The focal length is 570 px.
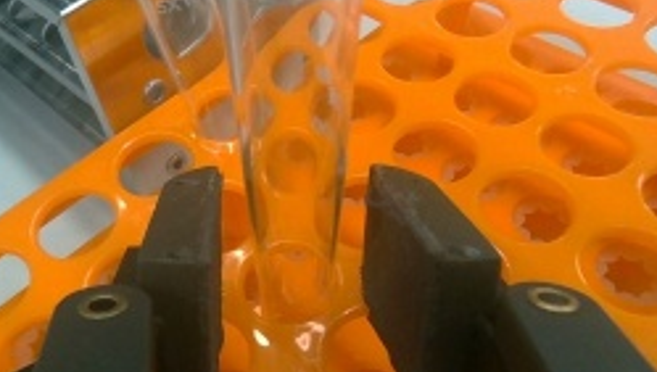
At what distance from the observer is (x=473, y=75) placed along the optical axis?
0.15 meters

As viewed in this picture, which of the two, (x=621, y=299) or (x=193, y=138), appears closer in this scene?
(x=621, y=299)

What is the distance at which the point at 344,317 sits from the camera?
0.10 meters

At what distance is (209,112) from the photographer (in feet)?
0.47

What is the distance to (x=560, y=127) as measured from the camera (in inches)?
5.41

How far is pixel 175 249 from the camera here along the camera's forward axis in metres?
0.07

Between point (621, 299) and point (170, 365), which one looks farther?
point (621, 299)

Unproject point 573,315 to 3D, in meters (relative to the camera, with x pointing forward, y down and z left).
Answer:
(0.073, 0.016, -0.029)

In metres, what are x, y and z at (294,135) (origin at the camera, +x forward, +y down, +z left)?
(0.075, -0.006, 0.005)

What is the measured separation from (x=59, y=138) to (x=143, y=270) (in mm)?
161

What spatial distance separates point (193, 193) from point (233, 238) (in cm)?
2.5

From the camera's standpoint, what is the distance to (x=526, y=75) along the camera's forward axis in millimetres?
145

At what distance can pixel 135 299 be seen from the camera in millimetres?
67

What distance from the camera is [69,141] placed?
0.21 metres

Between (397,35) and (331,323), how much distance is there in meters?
0.09

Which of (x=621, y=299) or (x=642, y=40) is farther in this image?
(x=642, y=40)

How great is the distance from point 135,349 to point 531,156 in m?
0.10
